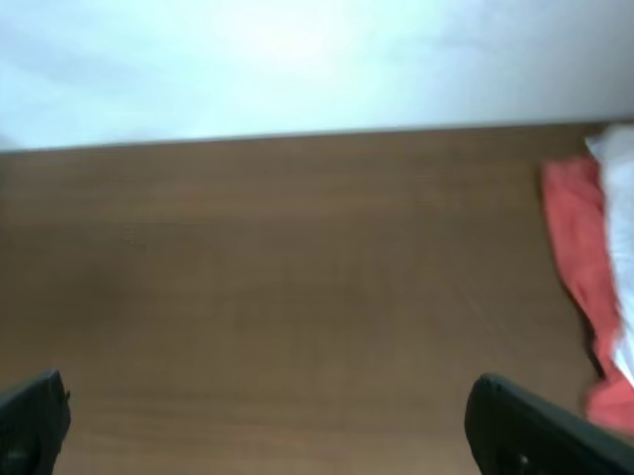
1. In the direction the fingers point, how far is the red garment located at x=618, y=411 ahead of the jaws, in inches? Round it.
Still 8 inches.
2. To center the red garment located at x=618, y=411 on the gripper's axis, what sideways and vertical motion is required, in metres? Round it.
You'd move 0.32 metres to the right and 0.23 metres down.
